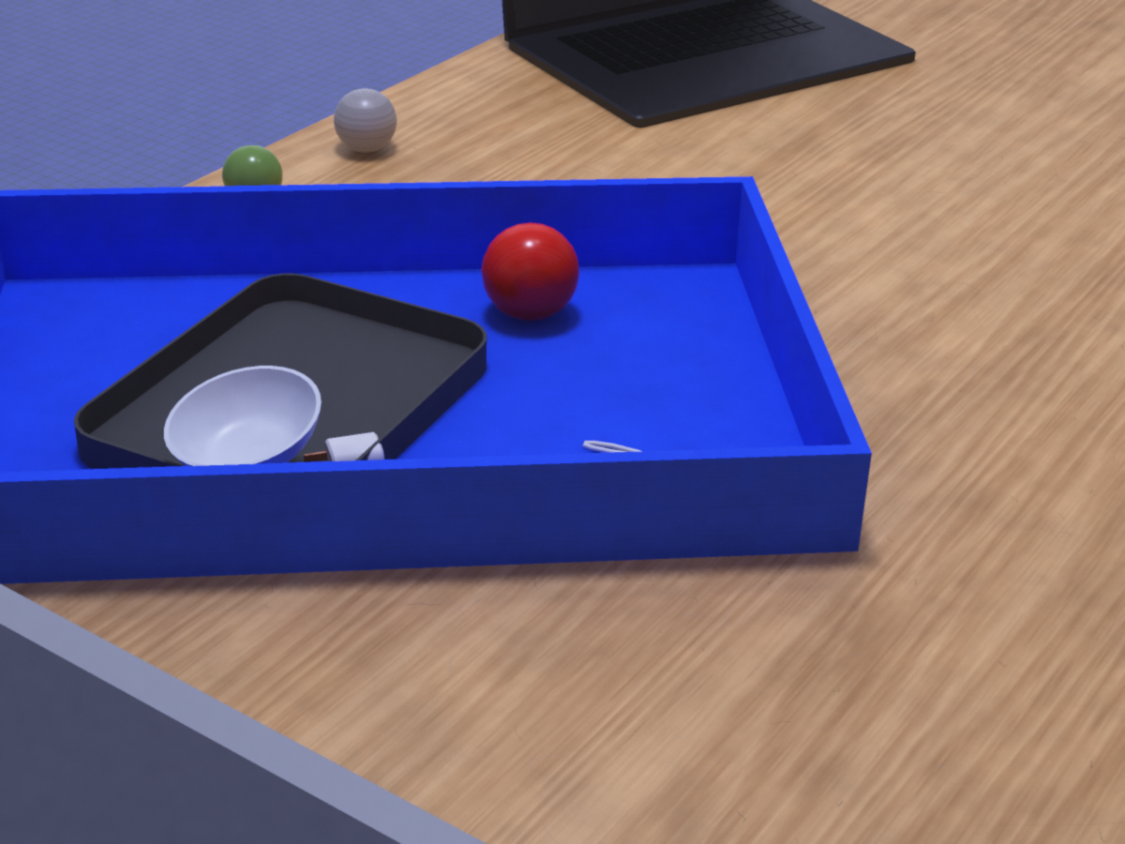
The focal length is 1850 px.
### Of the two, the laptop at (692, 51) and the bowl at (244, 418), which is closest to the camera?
The bowl is in front.

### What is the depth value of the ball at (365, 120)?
Roughly 163 cm from the viewpoint.

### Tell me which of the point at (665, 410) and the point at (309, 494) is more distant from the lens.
The point at (665, 410), by depth.

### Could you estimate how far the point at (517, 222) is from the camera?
About 146 cm.

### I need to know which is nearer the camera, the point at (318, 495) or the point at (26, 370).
The point at (318, 495) is closer.

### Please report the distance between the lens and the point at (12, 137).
That's 374 cm.

